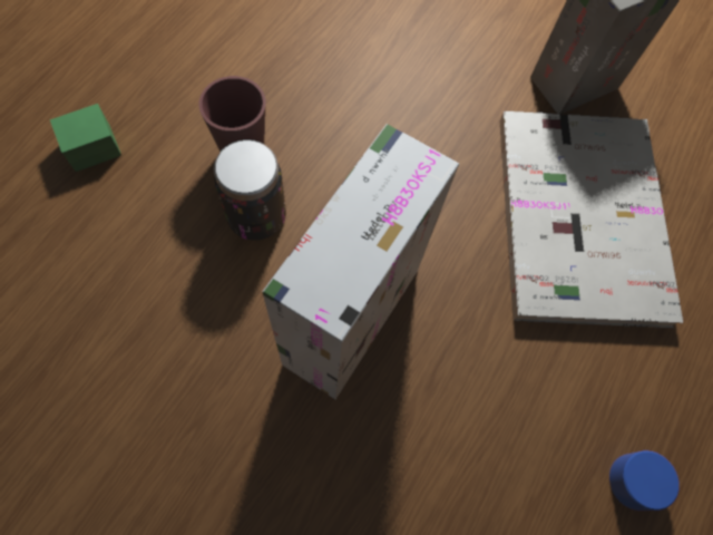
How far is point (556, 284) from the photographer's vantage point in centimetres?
62.9

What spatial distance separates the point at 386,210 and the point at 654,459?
35.3 centimetres

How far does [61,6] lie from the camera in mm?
757

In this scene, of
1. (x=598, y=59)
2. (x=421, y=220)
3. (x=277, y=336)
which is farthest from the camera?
(x=598, y=59)

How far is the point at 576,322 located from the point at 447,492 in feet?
0.72

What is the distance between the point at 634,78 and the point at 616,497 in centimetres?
50.0

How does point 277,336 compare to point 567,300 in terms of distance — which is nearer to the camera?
point 277,336

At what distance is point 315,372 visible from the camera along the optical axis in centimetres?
53.5

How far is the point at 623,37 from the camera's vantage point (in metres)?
0.63

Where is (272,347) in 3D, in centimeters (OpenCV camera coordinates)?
(-8.4, 8.0, 60.9)

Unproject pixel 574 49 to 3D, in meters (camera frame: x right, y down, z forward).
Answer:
(0.236, -0.236, 0.661)

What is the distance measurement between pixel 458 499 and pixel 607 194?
364 millimetres

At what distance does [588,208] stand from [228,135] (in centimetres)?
39.0

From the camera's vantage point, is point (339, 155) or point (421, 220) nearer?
point (421, 220)

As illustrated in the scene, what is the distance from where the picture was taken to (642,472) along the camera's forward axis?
55.1 centimetres

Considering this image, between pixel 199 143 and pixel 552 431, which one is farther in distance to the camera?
pixel 199 143

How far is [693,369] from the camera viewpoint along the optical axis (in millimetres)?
623

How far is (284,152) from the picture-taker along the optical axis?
695mm

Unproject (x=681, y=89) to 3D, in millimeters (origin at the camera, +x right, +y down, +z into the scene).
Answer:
(404, -221, 758)

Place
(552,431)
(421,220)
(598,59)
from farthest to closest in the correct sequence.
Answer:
(598,59) → (552,431) → (421,220)

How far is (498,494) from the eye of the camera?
1.863ft

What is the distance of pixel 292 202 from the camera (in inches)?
26.43

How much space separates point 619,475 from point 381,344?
0.25 m
